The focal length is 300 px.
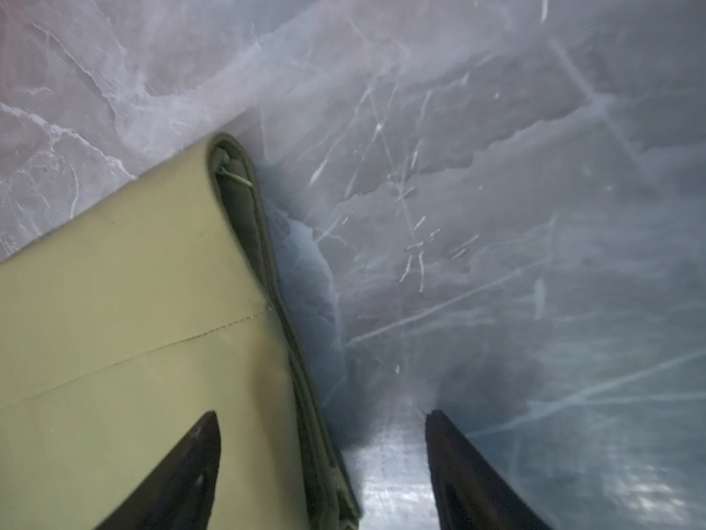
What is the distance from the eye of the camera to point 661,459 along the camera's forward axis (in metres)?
0.088

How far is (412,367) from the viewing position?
0.108m

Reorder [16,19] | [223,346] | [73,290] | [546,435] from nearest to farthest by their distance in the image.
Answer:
[546,435]
[223,346]
[73,290]
[16,19]

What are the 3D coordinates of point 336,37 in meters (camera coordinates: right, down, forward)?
(-0.007, -0.084, 0.115)

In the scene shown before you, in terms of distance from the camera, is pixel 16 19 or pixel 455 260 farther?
pixel 16 19

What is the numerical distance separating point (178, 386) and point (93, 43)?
207 mm

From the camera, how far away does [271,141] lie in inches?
4.97

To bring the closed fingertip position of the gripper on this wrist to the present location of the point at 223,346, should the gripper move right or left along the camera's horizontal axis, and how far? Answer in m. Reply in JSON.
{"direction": "left", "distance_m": 0.042}

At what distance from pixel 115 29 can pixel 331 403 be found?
23.2 centimetres

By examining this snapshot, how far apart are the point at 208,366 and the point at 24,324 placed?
0.163 metres

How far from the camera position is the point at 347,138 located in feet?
0.376

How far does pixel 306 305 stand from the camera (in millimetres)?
122

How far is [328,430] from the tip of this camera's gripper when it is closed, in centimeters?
2.8

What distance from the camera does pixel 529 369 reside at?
9.7cm

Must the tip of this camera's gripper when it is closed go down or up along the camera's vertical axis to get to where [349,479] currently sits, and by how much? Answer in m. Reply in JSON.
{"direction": "down", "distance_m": 0.029}

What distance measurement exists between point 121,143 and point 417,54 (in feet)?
0.554

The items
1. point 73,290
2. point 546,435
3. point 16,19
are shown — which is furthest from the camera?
point 16,19

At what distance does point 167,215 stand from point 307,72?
80 mm

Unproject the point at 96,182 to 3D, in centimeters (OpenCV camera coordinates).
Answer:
(-16.1, -4.9, 16.9)

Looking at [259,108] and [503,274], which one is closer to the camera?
[503,274]

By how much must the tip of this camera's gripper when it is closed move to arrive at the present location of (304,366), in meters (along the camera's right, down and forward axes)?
(-0.009, -0.010, 0.023)

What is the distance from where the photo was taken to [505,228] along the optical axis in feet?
0.322

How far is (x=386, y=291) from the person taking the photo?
0.111m

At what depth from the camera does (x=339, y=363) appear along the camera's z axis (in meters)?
0.118

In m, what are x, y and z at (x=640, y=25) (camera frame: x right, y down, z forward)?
(0.076, -0.060, 0.087)

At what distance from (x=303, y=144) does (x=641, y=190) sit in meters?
0.107
